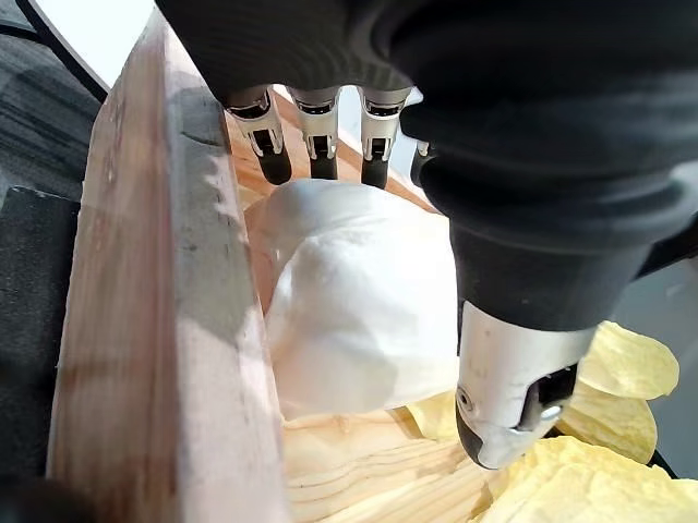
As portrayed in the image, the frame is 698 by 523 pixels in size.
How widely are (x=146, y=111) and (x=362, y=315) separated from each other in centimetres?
10.2

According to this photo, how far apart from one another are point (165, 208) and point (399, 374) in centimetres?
9.8

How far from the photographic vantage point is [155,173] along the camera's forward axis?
94 mm

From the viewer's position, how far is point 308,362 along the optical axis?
0.125m

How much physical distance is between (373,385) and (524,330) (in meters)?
0.070

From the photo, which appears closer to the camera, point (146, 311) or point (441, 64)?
point (441, 64)

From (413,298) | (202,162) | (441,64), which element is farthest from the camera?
(413,298)

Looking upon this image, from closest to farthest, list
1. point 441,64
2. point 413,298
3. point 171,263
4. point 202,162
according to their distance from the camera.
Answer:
point 441,64, point 171,263, point 202,162, point 413,298

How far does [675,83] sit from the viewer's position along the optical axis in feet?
0.130

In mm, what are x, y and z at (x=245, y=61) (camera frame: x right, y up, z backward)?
(-27, 50, -79)

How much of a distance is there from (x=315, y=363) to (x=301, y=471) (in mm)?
85

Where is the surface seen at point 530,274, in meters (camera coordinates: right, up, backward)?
(0.033, -0.001, -0.064)

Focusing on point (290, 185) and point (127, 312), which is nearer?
point (127, 312)

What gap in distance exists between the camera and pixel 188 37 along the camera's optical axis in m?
0.073

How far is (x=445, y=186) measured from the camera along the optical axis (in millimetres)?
63

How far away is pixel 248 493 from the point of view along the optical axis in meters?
0.064

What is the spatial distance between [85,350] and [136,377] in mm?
40

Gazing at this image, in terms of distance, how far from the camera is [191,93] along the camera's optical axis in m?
0.113

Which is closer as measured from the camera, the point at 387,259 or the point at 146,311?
the point at 146,311

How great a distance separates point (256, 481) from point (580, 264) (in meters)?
0.075

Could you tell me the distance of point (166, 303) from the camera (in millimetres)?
75

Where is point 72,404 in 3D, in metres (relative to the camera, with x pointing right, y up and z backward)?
(-0.085, -0.040, -0.098)

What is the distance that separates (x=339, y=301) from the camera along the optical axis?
0.413ft
